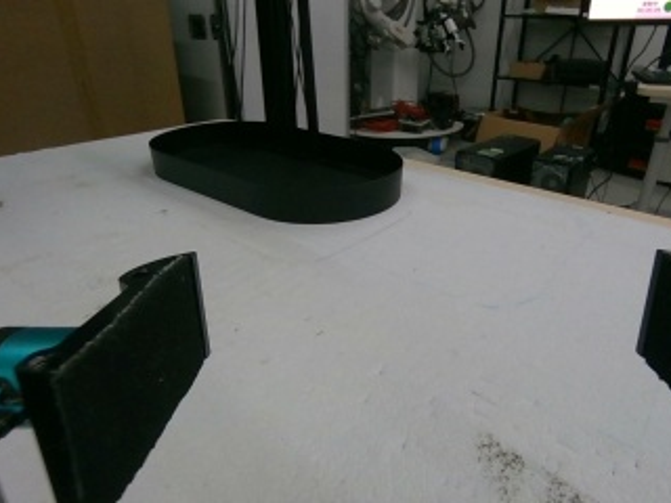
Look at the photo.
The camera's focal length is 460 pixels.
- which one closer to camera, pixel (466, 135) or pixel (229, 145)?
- pixel (229, 145)
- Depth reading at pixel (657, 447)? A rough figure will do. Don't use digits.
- seventeen centimetres
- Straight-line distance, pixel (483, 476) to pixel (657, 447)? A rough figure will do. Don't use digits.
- seven centimetres
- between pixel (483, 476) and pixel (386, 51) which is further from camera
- pixel (386, 51)
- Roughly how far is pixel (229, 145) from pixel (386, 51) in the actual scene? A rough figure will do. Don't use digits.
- two hundred fifty-seven centimetres
